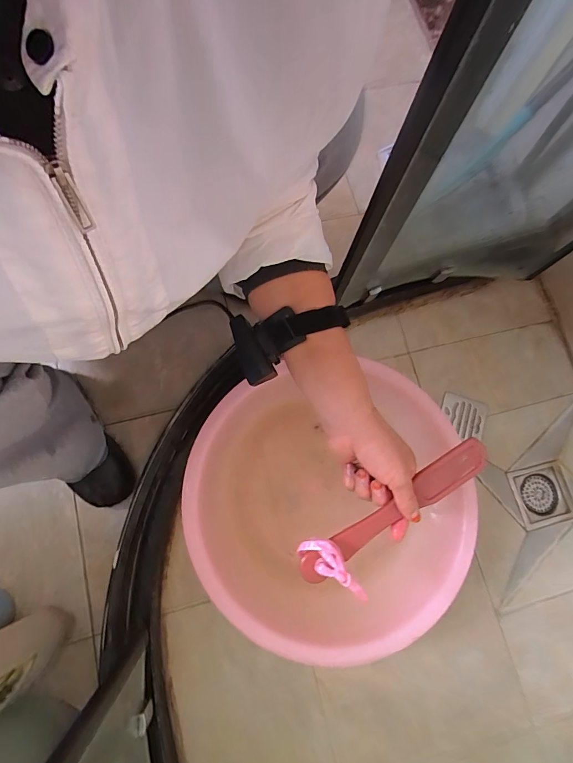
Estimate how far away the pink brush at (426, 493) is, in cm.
37.1
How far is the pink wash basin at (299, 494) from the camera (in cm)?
54.8
